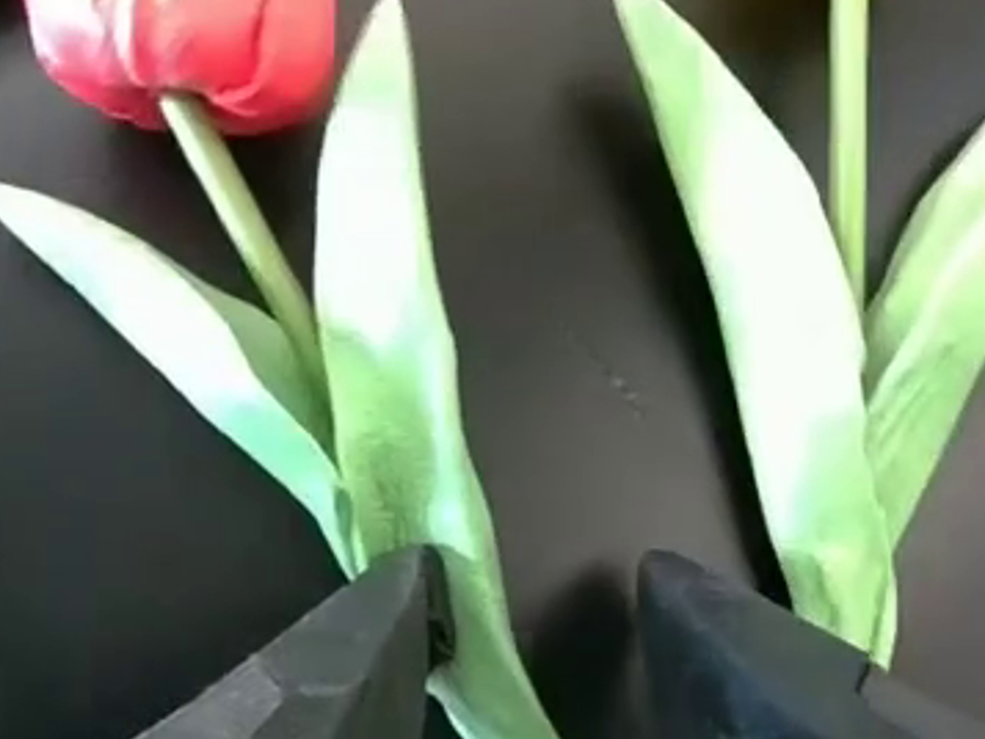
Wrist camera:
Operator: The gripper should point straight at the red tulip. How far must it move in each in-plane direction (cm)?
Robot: Move 3.7 cm to the left and 6.4 cm up.
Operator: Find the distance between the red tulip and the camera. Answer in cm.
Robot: Approximately 8.5 cm.
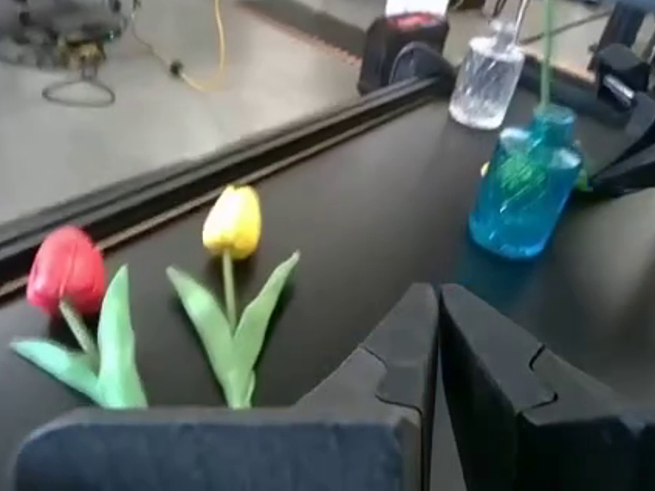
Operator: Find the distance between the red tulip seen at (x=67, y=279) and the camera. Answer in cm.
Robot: Approximately 24.7 cm.
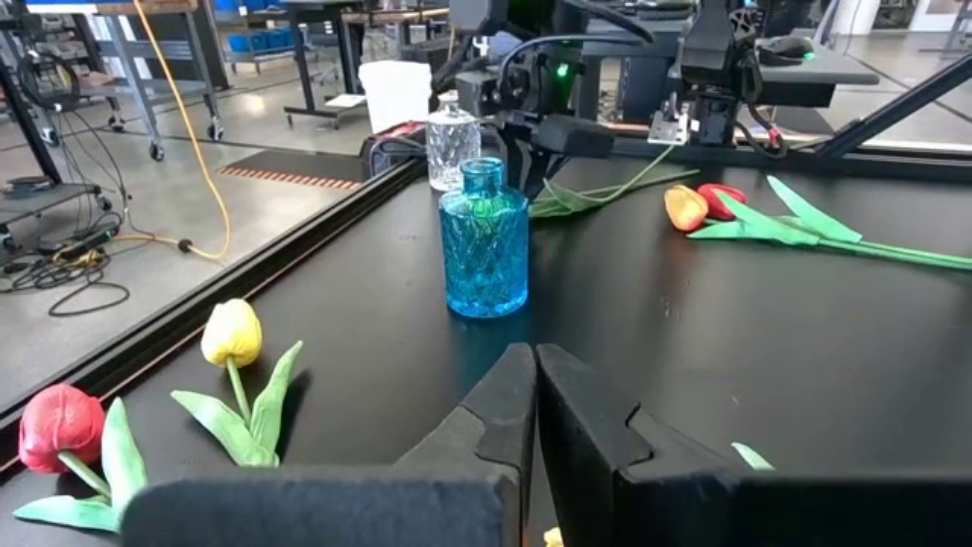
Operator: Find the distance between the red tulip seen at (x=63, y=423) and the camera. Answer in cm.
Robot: Approximately 24.1 cm.
